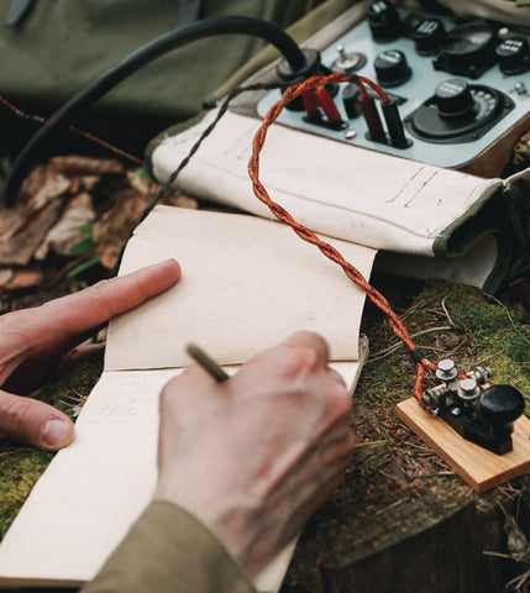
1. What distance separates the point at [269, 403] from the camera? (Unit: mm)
597 mm
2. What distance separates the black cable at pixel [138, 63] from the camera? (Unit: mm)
853 mm
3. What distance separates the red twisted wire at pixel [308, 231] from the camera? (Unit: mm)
743 mm
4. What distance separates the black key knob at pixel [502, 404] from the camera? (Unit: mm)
632 mm
